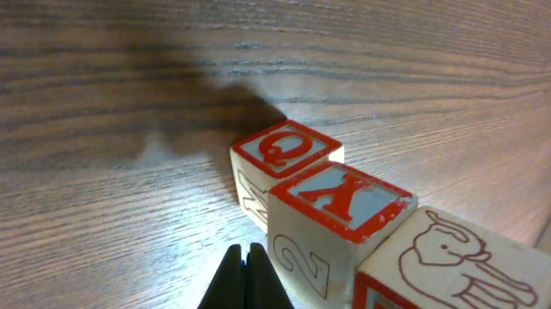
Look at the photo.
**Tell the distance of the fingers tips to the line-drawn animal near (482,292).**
57 mm

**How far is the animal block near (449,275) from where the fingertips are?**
51 mm

